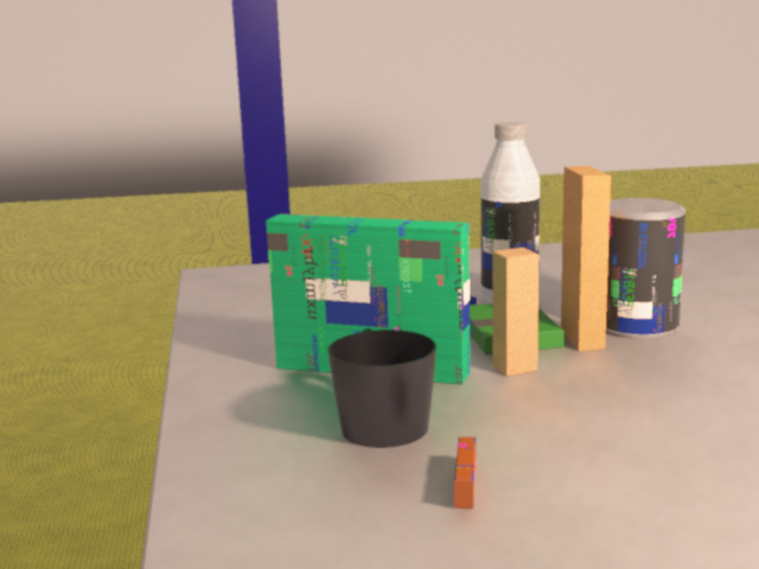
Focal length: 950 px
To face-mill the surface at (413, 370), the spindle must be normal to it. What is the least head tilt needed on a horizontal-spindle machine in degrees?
5

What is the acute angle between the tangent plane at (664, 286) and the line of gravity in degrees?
0

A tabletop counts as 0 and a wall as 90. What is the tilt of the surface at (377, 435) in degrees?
83

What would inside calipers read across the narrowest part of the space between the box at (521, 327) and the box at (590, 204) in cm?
5.2

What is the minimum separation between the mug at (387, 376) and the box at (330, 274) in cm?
2.0

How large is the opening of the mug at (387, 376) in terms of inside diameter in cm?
6.9

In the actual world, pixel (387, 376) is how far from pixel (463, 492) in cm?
9.7

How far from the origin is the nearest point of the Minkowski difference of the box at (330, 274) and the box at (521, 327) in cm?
2.3

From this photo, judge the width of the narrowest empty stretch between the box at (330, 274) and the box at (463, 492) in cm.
12.8

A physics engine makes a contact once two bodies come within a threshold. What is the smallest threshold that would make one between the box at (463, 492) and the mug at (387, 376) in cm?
4.0

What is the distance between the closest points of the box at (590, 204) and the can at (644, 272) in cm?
1.1

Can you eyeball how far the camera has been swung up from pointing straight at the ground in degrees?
74

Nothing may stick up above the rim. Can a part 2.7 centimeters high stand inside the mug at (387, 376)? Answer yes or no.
Yes

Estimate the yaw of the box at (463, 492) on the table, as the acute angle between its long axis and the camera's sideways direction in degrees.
83

